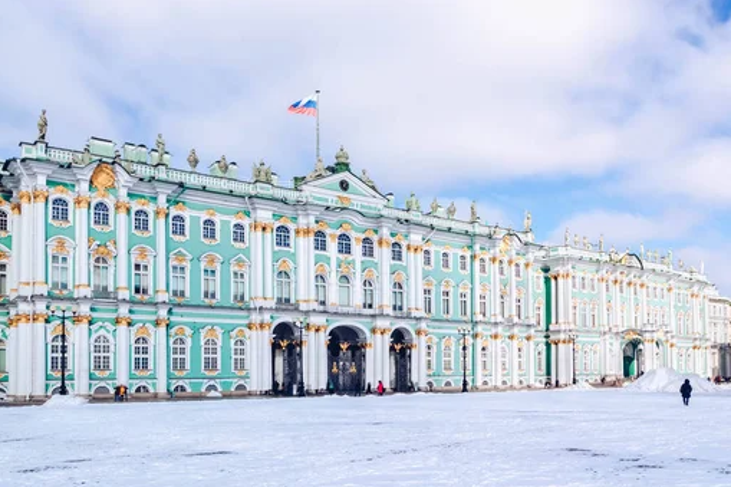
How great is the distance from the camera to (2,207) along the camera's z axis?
60207 mm

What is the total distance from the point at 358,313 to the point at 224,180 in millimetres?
15504

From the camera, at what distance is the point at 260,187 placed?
233 feet

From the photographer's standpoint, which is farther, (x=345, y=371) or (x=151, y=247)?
(x=345, y=371)

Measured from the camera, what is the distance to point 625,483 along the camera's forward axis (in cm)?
1877

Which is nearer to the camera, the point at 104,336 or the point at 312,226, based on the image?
the point at 104,336

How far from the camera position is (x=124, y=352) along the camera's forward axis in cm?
6199

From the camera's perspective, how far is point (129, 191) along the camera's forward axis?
6379 centimetres

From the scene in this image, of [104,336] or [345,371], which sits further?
[345,371]

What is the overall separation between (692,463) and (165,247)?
48767mm

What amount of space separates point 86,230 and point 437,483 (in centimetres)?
4650

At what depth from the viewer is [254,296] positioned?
69743 mm

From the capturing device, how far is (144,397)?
6183 centimetres

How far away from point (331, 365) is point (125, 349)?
1939 centimetres

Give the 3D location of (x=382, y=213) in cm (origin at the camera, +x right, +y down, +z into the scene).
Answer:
(145, -253, 7960)

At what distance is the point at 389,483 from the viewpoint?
19247 mm

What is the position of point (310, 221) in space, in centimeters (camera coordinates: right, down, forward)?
(-420, -166, 7307)

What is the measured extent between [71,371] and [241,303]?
14167 mm

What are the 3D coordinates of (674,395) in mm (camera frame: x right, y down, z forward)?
(22745, 11216, 69505)

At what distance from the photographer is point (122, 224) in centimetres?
6272

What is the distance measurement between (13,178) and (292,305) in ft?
73.2
